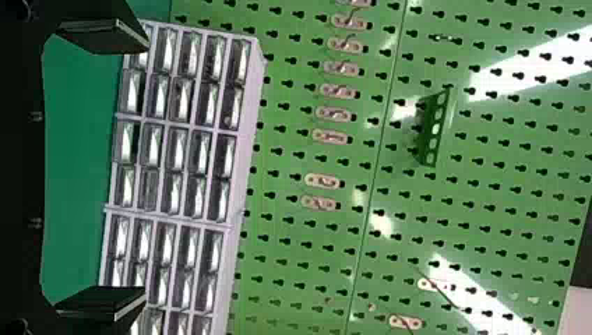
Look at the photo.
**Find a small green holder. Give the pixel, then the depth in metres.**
(x=436, y=129), 0.750 metres

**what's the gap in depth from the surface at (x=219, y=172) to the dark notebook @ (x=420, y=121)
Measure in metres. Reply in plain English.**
I'd need a view that shows the dark notebook, and this one doesn't.

